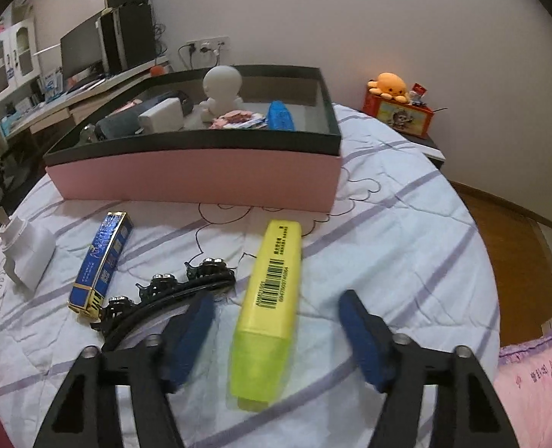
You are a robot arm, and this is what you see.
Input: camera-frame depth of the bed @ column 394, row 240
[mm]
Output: About 146 mm
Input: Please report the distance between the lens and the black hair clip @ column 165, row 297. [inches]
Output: About 4.4 in
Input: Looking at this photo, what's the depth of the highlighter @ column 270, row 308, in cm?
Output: About 9.9 cm
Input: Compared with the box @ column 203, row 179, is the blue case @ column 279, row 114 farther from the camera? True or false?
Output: True
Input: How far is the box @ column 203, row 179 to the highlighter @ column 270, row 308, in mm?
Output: About 99 mm
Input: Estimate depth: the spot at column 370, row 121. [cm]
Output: About 27.8 cm
